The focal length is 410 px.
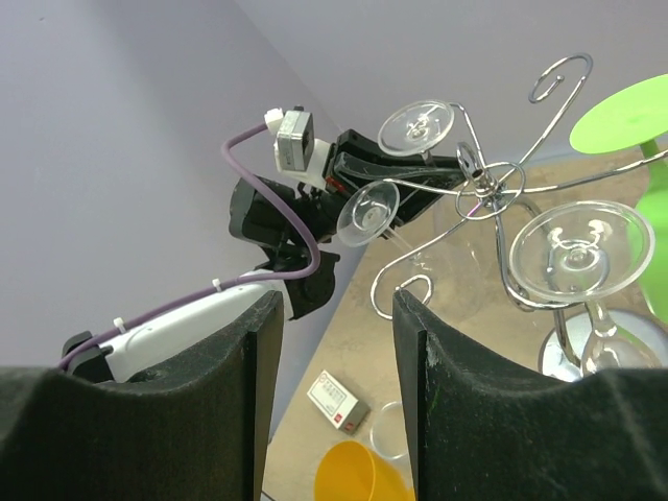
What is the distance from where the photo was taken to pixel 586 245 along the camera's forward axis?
0.221 m

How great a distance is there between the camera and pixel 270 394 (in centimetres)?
12.1

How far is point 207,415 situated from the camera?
0.065m

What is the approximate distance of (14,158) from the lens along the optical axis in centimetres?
57.9

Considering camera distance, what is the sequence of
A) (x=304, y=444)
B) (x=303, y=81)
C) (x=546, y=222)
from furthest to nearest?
(x=303, y=81)
(x=304, y=444)
(x=546, y=222)

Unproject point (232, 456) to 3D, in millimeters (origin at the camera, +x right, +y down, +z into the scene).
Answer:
(-21, 39, 80)

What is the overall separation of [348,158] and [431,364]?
12.70 inches

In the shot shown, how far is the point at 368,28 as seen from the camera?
717mm

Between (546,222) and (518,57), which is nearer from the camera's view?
(546,222)

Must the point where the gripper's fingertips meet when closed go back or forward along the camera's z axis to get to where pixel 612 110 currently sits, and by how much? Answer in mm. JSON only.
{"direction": "forward", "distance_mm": 117}

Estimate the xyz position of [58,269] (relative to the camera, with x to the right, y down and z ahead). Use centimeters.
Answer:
(-42.3, 2.1, 60.8)

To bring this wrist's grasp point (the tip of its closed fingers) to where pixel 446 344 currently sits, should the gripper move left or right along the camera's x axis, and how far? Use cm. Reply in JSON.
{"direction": "right", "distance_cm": 2.5}

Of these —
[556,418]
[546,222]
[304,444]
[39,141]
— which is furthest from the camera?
[304,444]

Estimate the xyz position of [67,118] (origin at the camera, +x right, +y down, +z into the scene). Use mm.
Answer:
(-420, -211, 621)

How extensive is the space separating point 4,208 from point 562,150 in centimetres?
90.4

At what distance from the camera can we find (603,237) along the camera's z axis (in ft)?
0.711

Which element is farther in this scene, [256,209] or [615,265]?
[256,209]

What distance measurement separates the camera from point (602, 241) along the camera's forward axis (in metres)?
0.216

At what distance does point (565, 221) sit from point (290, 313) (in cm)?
28.6

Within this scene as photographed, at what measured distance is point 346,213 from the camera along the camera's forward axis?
38.4 cm

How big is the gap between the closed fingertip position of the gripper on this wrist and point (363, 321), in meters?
0.671

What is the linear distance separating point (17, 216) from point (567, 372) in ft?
2.516

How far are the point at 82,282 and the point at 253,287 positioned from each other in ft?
1.229

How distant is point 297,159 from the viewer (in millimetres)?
375

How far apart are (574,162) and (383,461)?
1.940ft

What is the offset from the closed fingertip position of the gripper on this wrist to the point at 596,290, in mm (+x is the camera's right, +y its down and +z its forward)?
(129, 2, 54)

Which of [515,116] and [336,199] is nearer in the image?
[336,199]
